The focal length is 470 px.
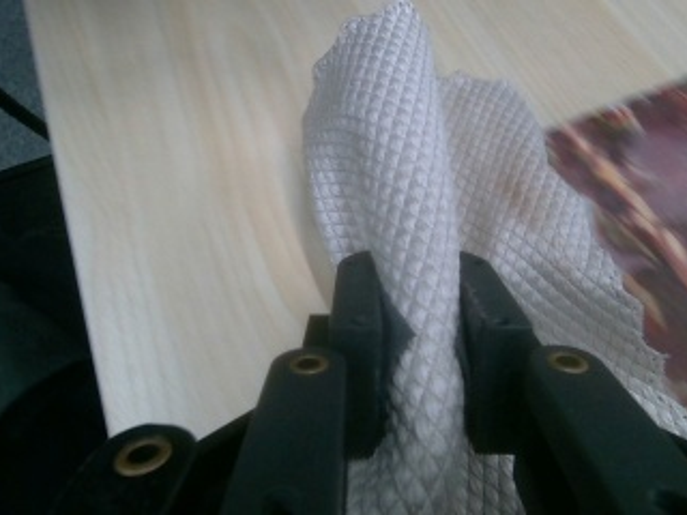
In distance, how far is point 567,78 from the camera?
14.9 cm

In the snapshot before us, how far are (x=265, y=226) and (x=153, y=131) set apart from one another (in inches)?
2.01

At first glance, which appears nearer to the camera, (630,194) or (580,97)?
(630,194)

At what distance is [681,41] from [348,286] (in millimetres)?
155

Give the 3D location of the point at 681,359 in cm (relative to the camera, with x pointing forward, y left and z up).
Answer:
(10.6, -8.0, -2.4)

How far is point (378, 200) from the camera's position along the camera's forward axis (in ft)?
0.287

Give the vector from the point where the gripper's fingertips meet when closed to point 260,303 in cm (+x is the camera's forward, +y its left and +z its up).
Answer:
(1.3, 3.6, -0.6)

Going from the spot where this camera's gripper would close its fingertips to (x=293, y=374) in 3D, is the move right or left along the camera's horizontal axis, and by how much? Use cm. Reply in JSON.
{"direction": "left", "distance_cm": 2.1}

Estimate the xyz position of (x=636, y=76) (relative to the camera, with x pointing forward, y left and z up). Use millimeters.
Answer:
(147, -96, 60)

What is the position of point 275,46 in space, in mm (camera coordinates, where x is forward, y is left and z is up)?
(161, 23, 72)

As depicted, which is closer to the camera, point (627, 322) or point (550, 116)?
point (627, 322)

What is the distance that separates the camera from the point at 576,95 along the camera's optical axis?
14.6cm

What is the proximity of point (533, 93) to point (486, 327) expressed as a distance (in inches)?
4.24

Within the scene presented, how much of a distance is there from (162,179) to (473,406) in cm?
11.2

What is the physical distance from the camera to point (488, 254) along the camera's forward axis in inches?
3.90

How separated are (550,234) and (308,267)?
0.205 ft

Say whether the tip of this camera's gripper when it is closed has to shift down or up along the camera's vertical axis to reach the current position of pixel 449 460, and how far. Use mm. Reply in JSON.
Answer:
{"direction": "down", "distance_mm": 25}

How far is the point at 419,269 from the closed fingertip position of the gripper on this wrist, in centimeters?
3.1

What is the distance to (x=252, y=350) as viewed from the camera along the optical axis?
12.0 cm

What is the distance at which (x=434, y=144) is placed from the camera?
0.089 metres

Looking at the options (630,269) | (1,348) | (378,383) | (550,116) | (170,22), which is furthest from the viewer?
(1,348)

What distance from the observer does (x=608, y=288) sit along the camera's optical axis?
0.294 feet

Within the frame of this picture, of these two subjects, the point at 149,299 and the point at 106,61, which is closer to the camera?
the point at 149,299

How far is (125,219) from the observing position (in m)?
0.138

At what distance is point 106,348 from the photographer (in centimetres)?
12.4

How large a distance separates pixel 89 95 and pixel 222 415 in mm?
114

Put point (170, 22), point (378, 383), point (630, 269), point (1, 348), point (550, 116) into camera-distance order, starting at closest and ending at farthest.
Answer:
point (378, 383) → point (630, 269) → point (550, 116) → point (170, 22) → point (1, 348)
